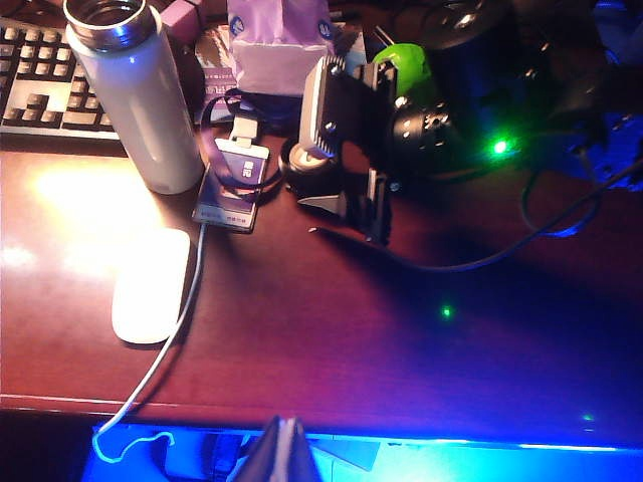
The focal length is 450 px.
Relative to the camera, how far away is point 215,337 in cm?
41.3

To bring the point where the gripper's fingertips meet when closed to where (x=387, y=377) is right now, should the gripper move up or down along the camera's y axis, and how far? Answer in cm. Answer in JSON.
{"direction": "down", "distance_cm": 8.3}

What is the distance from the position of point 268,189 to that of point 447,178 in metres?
0.199

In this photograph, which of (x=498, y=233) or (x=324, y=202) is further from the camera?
(x=498, y=233)

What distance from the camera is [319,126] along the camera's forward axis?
317 mm

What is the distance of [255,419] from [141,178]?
273 mm

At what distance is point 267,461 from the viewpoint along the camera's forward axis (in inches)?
3.34

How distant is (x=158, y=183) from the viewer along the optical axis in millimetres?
456

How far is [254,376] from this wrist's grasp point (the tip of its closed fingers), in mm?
321

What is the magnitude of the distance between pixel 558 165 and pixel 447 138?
7.9cm

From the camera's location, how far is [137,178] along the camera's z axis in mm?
480

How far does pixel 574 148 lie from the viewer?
0.287 meters

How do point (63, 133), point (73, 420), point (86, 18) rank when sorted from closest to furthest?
point (86, 18) < point (73, 420) < point (63, 133)

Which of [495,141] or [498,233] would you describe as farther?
[498,233]

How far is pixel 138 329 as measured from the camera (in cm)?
40.4

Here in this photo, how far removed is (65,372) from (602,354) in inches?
19.04

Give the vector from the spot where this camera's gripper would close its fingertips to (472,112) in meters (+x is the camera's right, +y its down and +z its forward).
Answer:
(0.106, -0.126, 0.215)

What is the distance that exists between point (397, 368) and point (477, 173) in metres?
0.186

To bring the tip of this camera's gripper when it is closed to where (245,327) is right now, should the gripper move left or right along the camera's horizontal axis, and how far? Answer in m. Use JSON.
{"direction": "left", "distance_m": 0.068}

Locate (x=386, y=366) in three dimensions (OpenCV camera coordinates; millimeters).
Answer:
(51, 112, 413)

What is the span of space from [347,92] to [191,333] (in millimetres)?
249

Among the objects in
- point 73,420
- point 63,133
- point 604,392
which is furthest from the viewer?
point 63,133

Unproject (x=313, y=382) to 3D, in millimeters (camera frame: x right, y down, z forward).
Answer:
(-14, 124, 402)

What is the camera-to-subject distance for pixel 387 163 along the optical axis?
1.236ft

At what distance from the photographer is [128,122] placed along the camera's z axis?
378 mm

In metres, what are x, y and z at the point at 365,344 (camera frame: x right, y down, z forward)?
(0.032, 0.095, 0.420)
